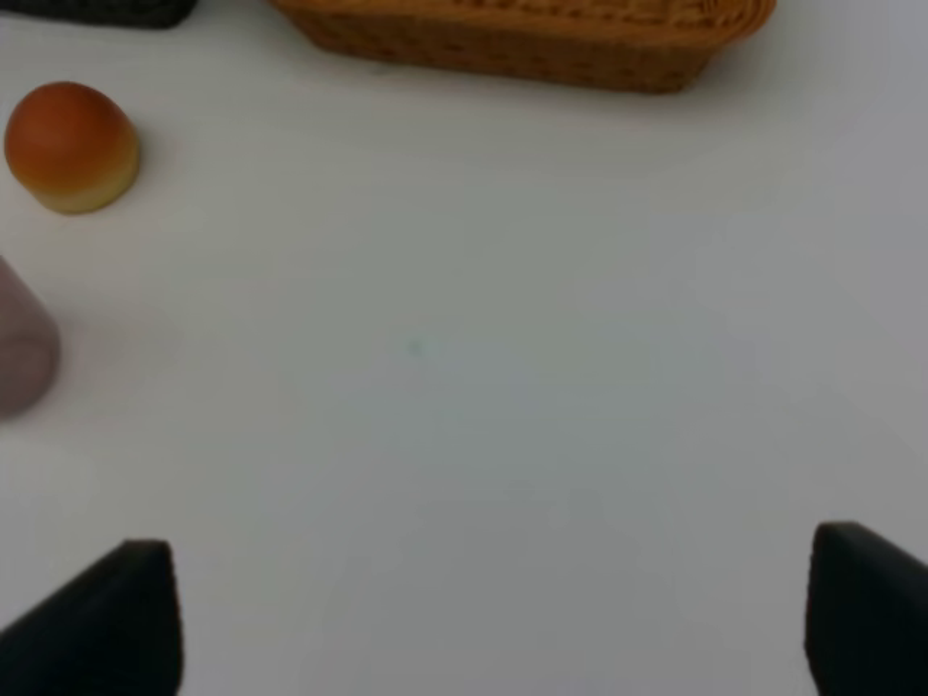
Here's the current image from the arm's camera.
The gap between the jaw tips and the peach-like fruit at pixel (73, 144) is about 410 millimetres.
